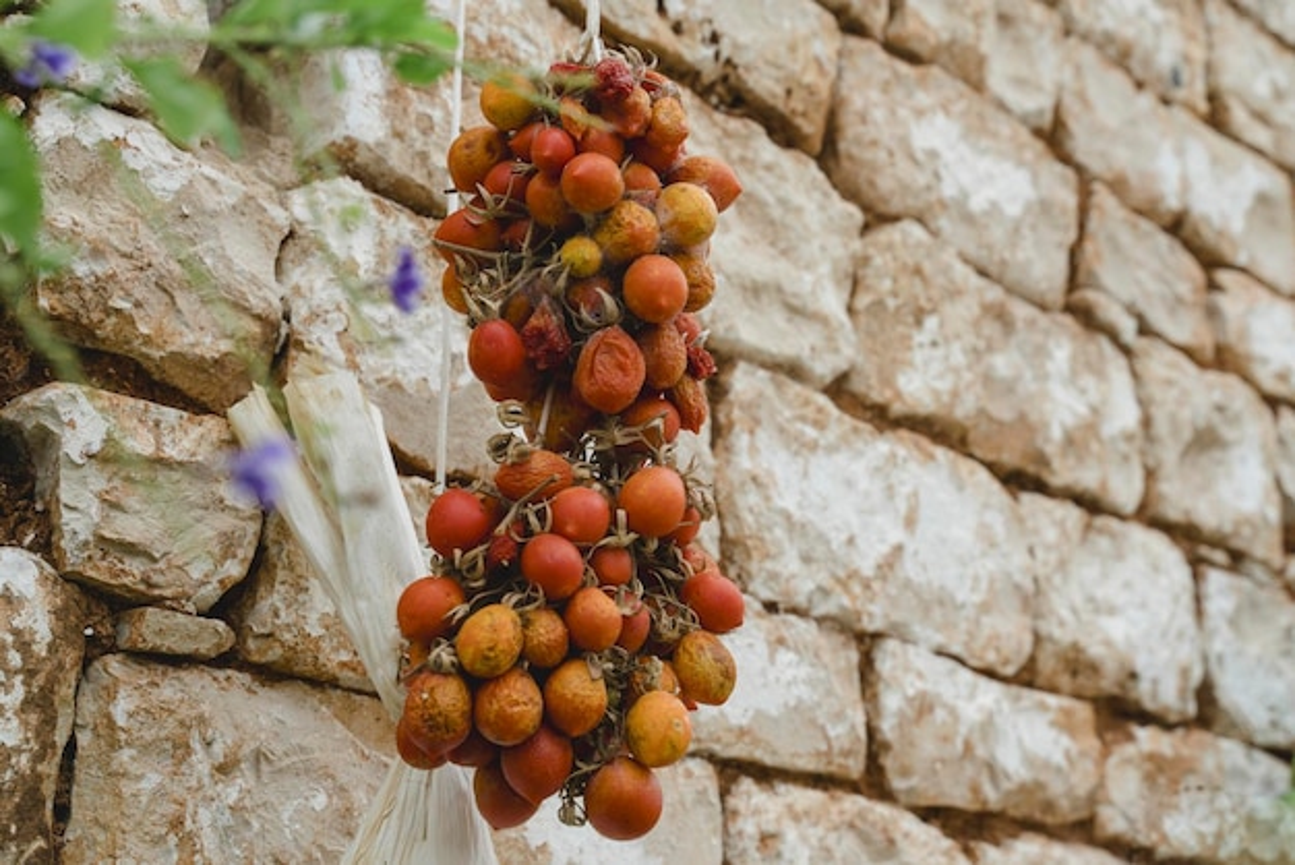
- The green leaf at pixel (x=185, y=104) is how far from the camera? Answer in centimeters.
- Roughly 80 centimeters from the viewpoint.
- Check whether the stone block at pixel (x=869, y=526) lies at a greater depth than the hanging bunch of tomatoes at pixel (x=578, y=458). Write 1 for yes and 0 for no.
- 1
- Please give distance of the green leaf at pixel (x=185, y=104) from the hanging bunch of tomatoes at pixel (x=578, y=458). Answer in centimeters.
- 39 centimeters
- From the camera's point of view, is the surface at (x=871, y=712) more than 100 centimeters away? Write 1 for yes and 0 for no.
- 1
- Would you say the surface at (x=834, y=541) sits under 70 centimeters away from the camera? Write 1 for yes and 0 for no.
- 0
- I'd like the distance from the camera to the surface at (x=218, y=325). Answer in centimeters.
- Roughly 126 centimeters.
